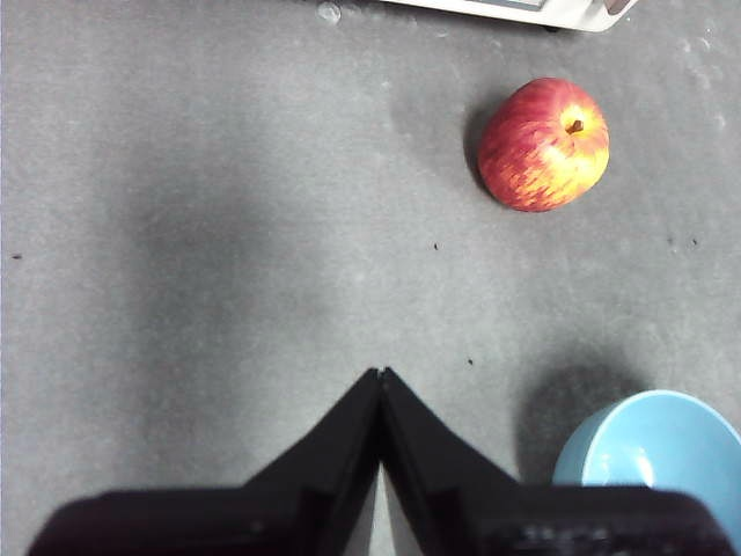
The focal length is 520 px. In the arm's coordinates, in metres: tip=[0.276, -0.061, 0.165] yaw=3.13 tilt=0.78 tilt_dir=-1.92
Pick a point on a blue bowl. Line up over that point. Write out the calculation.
Blue bowl: at (655, 452)
Going straight down, the gripper lands at: (286, 445)
Gap right in the image ≈ 0.219 m
Gap up in the image ≈ 0.001 m
Image right, in the arm's axes = (cos(yaw), sin(yaw)) = (cos(3.13), sin(3.13)) = (-1.000, 0.012)
Image up, in the arm's axes = (-sin(yaw), cos(yaw)) = (-0.012, -1.000)
Move = gap right × image right + gap up × image up = 0.219 × (-1.000, 0.012) + 0.001 × (-0.012, -1.000) = (-0.219, 0.002) m
Goal = tip + move = (0.276, -0.061) + (-0.219, 0.002) = (0.057, -0.059) m
Distance to move = √((-0.219)² + 0.002²) = 0.219 m
Lined up to begin with (within 0.02 m)? 0.219 ≥ 0.02, so no
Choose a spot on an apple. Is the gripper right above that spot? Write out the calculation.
Apple: at (544, 143)
Going straight down, the gripper lands at: (286, 445)
Gap right in the image ≈ 0.123 m
Gap up in the image ≈ 0.158 m
Image right, in the arm's axes = (cos(yaw), sin(yaw)) = (cos(3.13), sin(3.13)) = (-1.000, 0.012)
Image up, in the arm's axes = (-sin(yaw), cos(yaw)) = (-0.012, -1.000)
Move = gap right × image right + gap up × image up = 0.123 × (-1.000, 0.012) + 0.158 × (-0.012, -1.000) = (-0.125, -0.157) m
Goal = tip + move = (0.276, -0.061) + (-0.125, -0.157) = (0.151, -0.218) m
Distance to move = √((-0.125)² + (-0.157)²) = 0.201 m
Lined up (within 0.02 m)? 0.201 ≥ 0.02, so no
